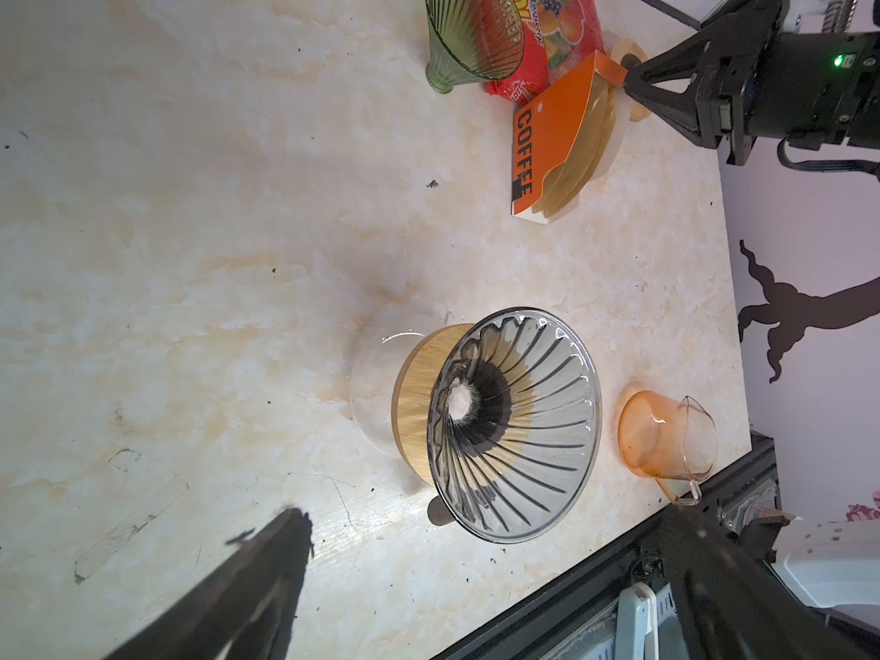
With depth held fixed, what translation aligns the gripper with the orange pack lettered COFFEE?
7.2 cm to the right and 8.6 cm up in the end effector's frame.

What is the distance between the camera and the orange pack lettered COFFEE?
Approximately 37.5 cm.

